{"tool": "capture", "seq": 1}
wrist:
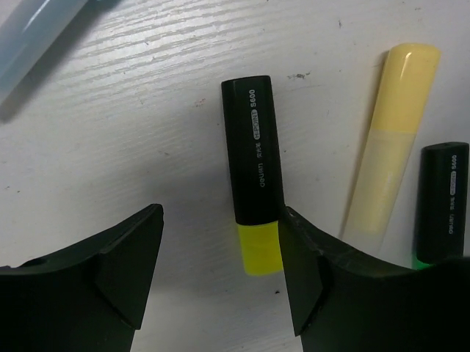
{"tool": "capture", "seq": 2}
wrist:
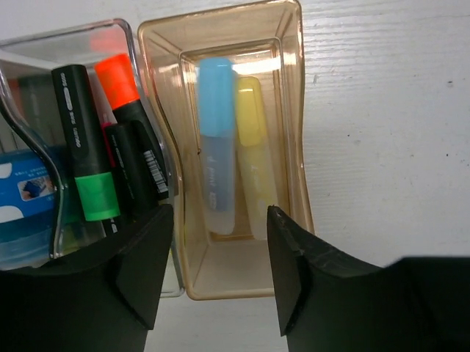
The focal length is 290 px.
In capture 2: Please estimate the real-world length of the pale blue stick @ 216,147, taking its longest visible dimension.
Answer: 127 millimeters.
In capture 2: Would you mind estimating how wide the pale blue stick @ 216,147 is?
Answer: 24 millimeters.
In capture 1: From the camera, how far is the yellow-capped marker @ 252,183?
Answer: 144 millimeters.
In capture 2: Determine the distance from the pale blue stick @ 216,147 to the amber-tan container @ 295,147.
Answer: 53 millimeters.
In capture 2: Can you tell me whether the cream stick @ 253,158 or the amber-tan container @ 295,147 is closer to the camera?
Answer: The amber-tan container.
